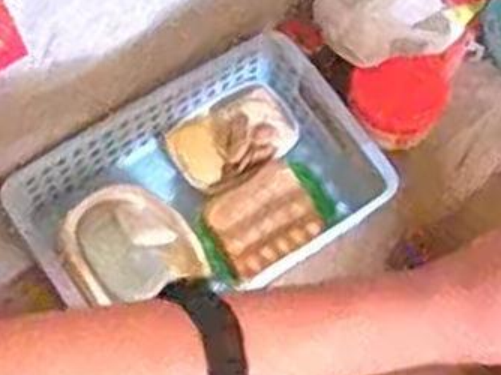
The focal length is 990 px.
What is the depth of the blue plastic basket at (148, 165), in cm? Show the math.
Endpoints: (47, 280), (350, 112)
Actual span ~ 27.7 cm
Span in the image = sqrt((350 - 47)**2 + (280 - 112)**2) = 346 px
Depth = focal length * actual span / span in the image = 990 * 27.7 / 346 = 79.3 cm
